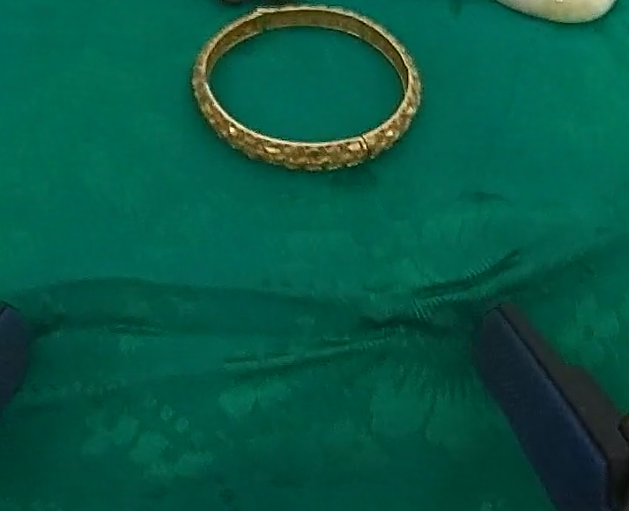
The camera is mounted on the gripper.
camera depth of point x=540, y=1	17.6 centimetres
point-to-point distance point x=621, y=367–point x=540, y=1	13.7 centimetres
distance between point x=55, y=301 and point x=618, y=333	13.6 centimetres
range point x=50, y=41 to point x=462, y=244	14.7 centimetres
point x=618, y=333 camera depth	12.0 centimetres
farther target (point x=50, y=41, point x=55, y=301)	Point x=50, y=41
